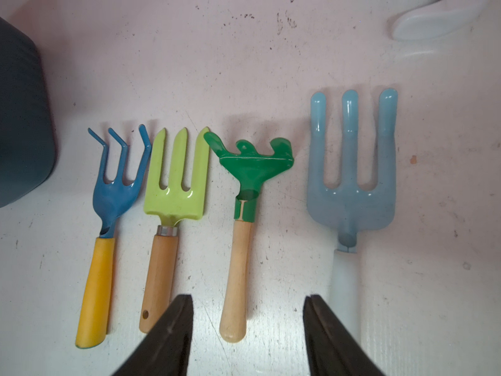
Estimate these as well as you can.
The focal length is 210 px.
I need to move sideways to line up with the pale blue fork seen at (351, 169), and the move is 7.9 cm right.
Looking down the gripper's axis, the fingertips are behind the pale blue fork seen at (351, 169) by 9.8 cm.
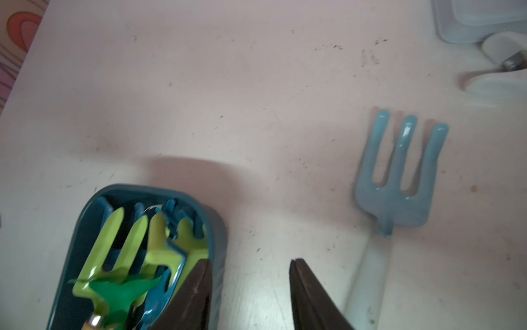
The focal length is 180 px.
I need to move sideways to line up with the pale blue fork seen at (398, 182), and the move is 14.4 cm right.
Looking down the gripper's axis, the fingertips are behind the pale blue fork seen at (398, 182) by 9.9 cm.
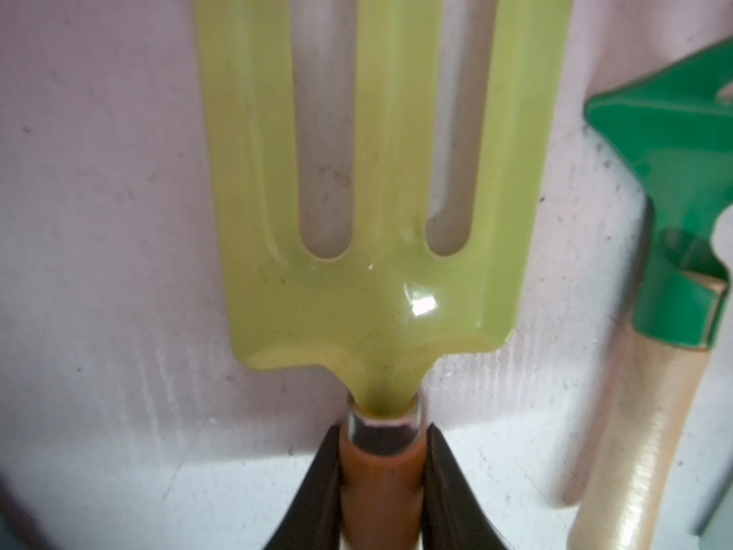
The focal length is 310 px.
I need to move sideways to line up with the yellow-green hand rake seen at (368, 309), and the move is 0.3 cm left.
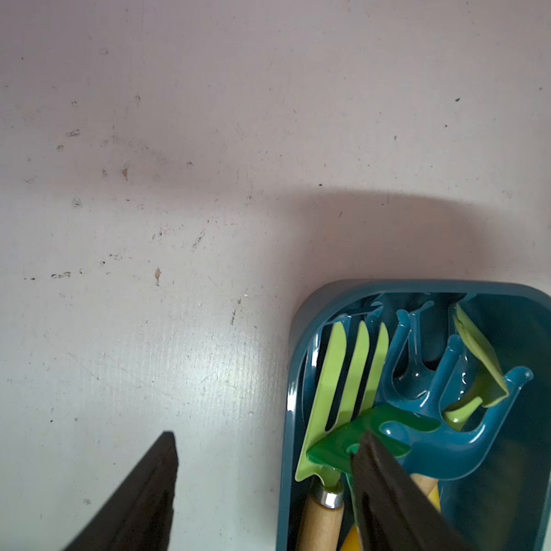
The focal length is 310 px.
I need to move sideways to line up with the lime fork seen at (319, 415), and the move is 3.1 cm right.
